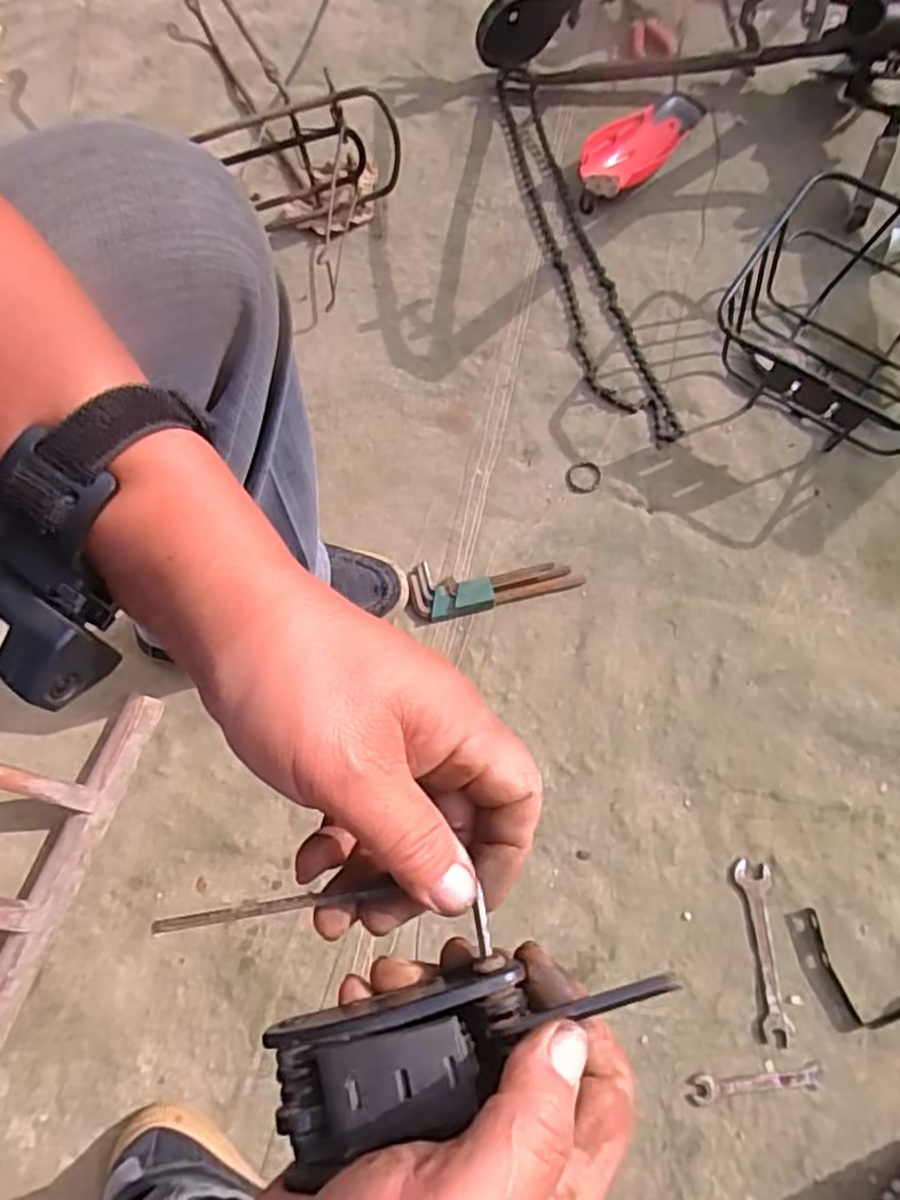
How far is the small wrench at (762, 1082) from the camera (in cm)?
60.2
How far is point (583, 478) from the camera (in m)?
0.763
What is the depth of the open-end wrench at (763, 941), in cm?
63.4
